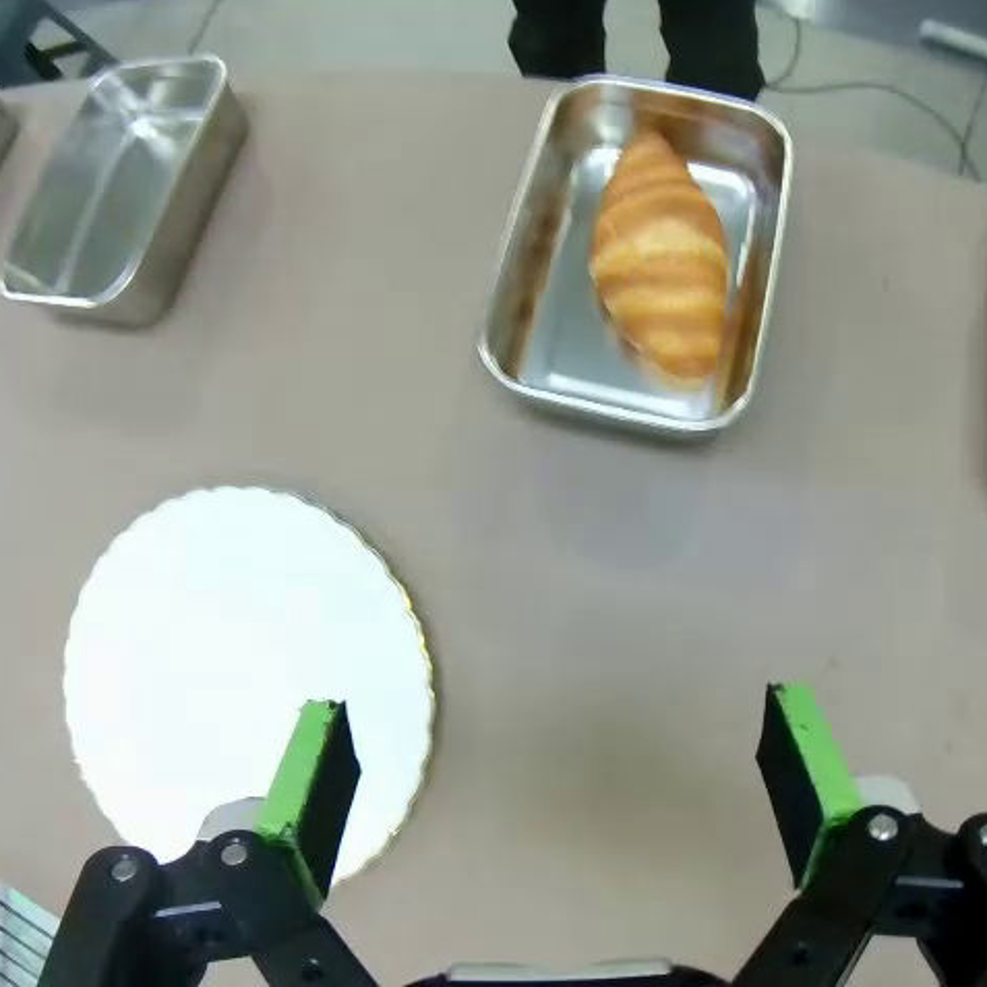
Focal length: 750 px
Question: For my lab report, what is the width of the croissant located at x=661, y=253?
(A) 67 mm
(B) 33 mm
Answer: A

